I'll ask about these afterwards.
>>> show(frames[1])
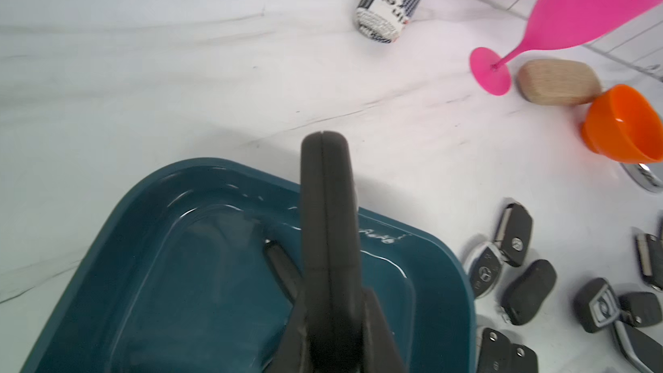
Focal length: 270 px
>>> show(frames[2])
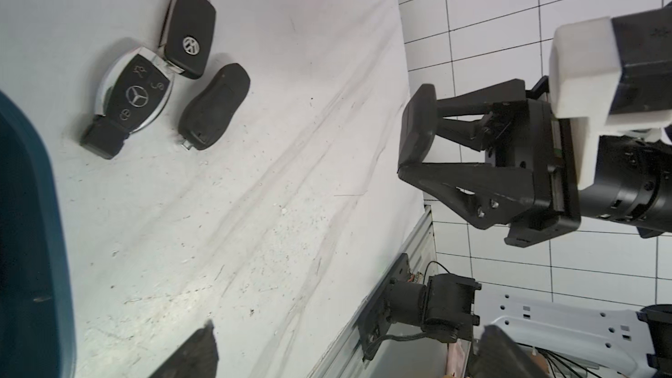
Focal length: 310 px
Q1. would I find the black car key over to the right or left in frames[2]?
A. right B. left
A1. B

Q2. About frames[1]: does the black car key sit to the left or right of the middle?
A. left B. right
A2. B

